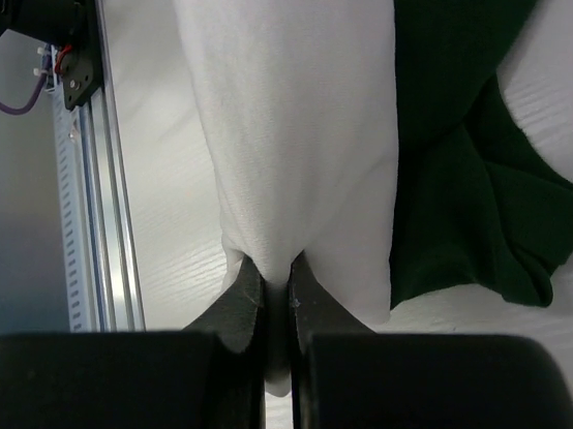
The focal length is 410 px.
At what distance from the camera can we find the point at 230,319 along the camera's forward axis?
86 mm

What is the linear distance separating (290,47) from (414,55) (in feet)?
0.318

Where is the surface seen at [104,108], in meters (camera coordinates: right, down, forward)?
(-0.186, -0.109, 0.409)

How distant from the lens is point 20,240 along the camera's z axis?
52.1 cm

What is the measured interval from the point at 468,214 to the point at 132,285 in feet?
0.912

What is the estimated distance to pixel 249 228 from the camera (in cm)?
11.6

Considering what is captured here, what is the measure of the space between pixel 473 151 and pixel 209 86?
0.117 m

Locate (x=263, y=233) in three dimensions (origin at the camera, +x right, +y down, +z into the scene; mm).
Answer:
(-7, 5, 116)

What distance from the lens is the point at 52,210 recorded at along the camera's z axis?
1.519 feet

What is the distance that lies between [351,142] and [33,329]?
1.609ft

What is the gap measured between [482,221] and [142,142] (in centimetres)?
29.0

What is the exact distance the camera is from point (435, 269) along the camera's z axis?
18.0 centimetres

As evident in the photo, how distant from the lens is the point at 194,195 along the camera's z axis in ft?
0.991

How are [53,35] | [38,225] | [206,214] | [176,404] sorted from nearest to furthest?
[176,404] < [206,214] < [53,35] < [38,225]

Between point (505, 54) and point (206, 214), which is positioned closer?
point (505, 54)

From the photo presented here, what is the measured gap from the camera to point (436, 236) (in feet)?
0.601

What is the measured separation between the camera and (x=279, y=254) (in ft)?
0.383

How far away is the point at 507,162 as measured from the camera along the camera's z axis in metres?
0.169

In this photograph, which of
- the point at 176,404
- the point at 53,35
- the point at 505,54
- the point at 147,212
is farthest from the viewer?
the point at 53,35

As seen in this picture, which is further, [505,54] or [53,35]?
[53,35]

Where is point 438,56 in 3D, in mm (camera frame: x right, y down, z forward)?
(70, -73, 184)

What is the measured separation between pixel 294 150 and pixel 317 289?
1.61 inches

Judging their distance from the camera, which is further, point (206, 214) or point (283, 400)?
point (206, 214)
